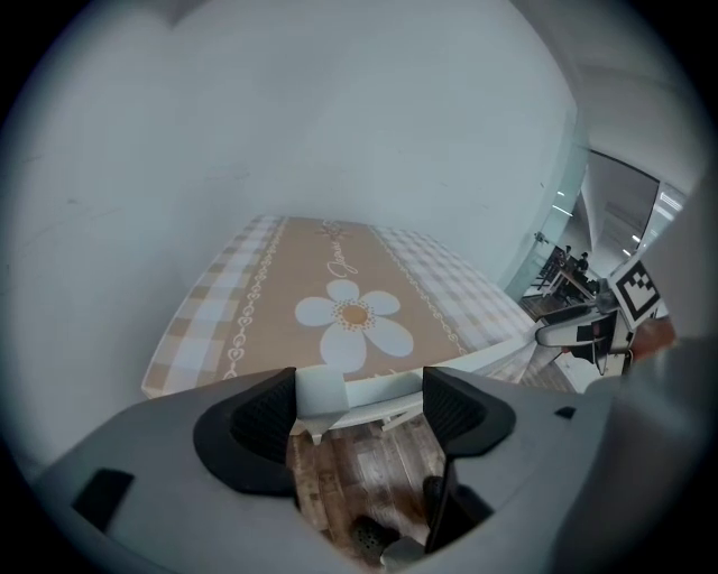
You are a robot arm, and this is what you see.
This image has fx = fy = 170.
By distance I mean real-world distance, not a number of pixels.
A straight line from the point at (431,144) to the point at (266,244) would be 78.0 cm long.
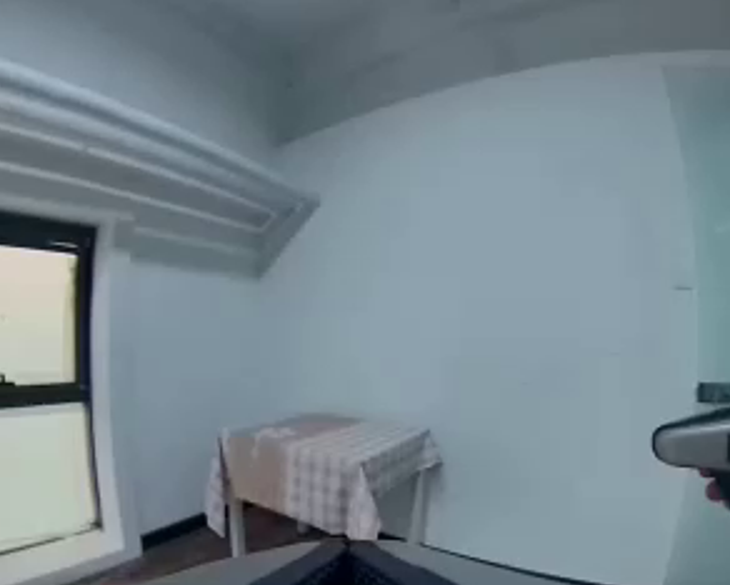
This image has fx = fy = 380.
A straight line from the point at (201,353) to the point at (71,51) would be 174.7 cm long.
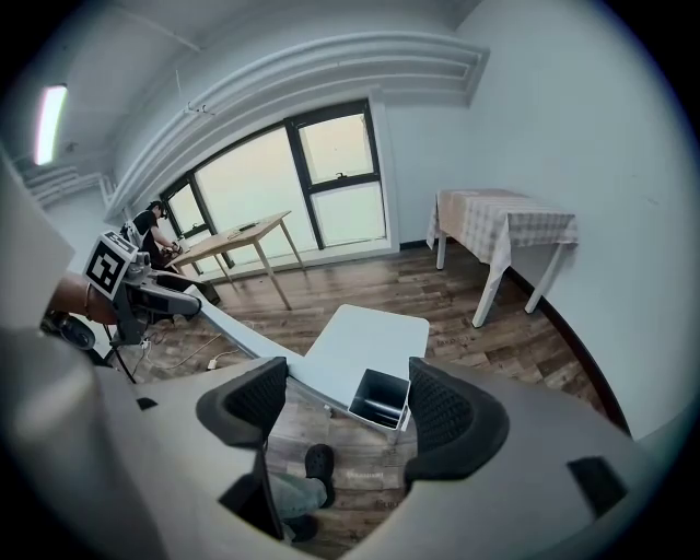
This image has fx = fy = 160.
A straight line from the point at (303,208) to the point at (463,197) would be 178.5 cm long.
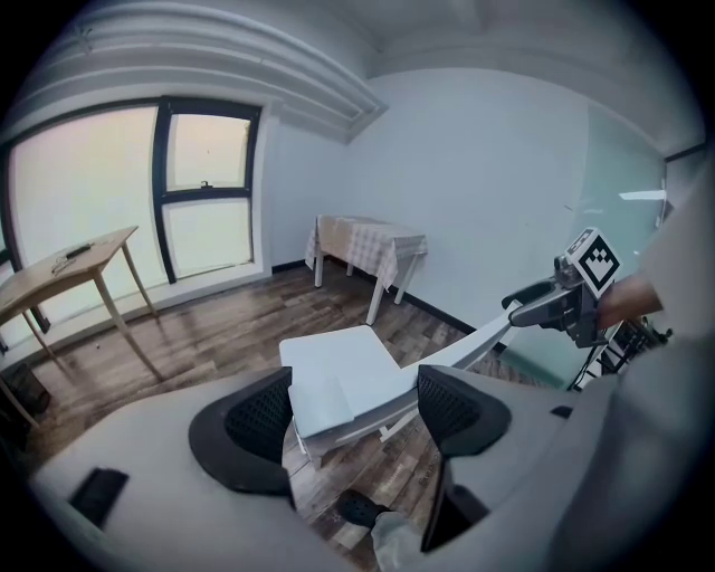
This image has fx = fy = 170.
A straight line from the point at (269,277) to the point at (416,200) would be 174.9 cm long.
